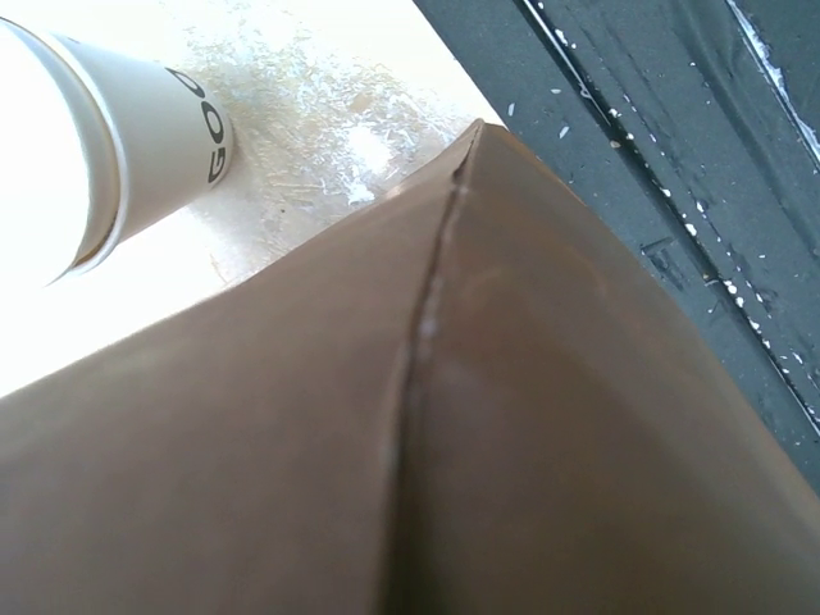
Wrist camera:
claw tip to the lid distance:
122 mm
